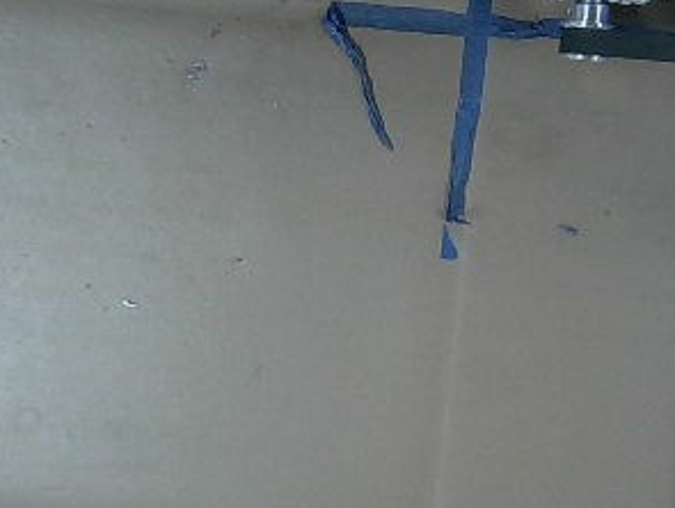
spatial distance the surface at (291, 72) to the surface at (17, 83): 4.6 in.
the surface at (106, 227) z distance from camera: 18.5 in.
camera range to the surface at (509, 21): 17.6 in.
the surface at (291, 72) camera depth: 17.9 in.
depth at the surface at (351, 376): 18.9 in.
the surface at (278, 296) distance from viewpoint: 18.6 in.
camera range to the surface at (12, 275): 18.7 in.
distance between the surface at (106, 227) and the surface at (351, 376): 5.0 in.
